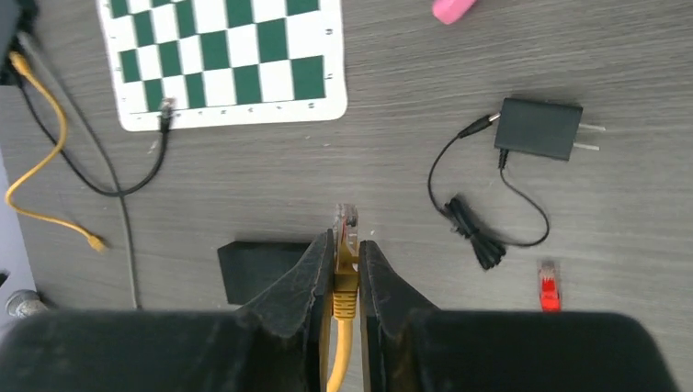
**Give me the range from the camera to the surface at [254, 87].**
approximately 0.395m

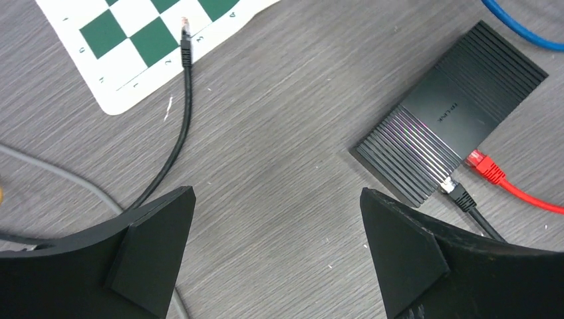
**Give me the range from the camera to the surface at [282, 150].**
approximately 0.253m

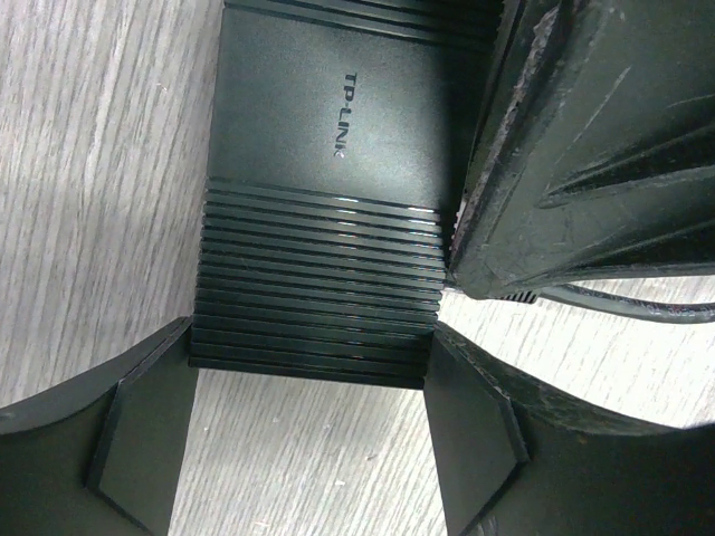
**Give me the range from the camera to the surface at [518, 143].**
approximately 0.094m

